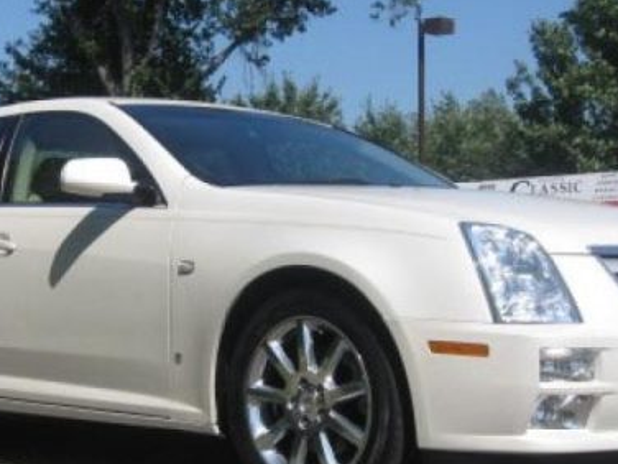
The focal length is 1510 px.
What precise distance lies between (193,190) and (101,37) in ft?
103

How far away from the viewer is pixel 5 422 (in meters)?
8.52

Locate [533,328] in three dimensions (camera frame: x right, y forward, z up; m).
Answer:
(0.75, 5.16, -0.32)

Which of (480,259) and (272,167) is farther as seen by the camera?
(272,167)

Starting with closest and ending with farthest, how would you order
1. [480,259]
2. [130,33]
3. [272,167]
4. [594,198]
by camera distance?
[480,259]
[272,167]
[594,198]
[130,33]

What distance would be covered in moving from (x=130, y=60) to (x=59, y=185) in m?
29.8

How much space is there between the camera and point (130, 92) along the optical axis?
118 ft

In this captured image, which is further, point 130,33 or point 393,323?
point 130,33

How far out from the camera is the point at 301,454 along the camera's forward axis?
5.56 m

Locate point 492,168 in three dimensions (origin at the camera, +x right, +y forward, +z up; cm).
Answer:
(688, 5757, 239)

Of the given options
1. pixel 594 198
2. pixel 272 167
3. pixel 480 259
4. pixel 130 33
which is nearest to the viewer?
pixel 480 259

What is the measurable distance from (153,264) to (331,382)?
988 millimetres

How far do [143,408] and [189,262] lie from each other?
647 mm

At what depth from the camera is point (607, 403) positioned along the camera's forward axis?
5.21 m

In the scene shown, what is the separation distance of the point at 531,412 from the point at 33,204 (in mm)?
2604

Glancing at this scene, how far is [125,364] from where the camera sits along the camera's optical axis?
6146 mm

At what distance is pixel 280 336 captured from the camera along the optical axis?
18.5 feet

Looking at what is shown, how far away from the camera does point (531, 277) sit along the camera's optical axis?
5.28 metres

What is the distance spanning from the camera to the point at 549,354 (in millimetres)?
5133

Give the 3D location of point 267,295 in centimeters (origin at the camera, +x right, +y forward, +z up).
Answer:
(-16, 574, -24)

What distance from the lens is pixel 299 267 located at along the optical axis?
18.4ft

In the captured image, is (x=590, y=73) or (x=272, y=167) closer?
(x=272, y=167)

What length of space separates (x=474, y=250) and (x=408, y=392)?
54 centimetres
